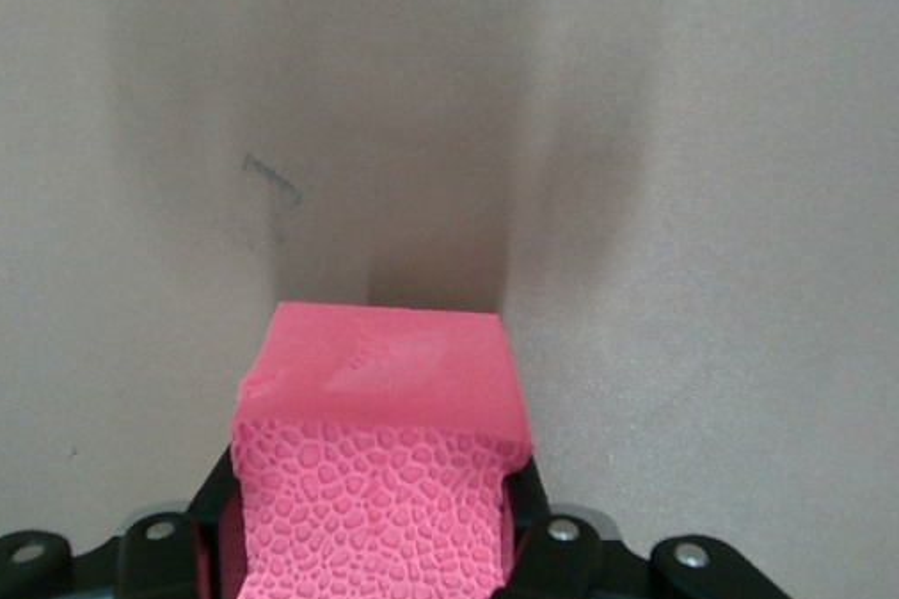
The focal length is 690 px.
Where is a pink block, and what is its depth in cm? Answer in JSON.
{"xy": [379, 423], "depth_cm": 13.3}
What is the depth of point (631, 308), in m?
0.188
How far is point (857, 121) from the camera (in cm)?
16.9
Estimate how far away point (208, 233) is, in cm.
20.3
